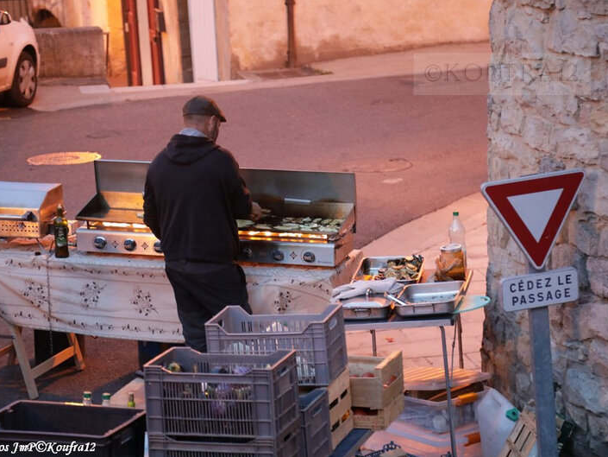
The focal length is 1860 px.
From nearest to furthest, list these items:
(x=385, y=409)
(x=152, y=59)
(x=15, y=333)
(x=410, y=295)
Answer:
(x=385, y=409)
(x=410, y=295)
(x=15, y=333)
(x=152, y=59)

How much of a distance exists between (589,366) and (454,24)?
2606 centimetres

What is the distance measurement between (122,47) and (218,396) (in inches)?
1599

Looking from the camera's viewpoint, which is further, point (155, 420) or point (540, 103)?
point (540, 103)

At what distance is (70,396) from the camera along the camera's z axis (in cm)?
1269

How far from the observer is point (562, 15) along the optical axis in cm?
930

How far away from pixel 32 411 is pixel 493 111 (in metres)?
3.86

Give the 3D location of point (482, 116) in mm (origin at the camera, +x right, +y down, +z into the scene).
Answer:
(2522, -1584, 26331)

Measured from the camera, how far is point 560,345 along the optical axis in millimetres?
9645

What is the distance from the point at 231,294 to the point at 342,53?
23.9 metres

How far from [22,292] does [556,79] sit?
459 centimetres

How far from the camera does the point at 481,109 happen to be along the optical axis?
89.3 ft

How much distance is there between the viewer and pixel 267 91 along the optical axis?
30.0 metres

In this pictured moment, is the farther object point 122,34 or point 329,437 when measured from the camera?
point 122,34

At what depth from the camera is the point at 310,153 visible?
76.1ft

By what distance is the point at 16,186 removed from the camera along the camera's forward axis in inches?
506

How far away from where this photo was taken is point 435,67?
33.1 meters

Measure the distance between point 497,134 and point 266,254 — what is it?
1755 millimetres

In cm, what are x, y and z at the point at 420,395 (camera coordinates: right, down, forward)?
(69, 99, 1104)

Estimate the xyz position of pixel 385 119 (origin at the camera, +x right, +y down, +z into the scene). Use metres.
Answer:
(1.15, -1.54, 26.39)

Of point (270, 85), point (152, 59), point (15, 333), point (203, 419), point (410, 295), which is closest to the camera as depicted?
point (203, 419)

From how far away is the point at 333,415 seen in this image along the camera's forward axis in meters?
8.28
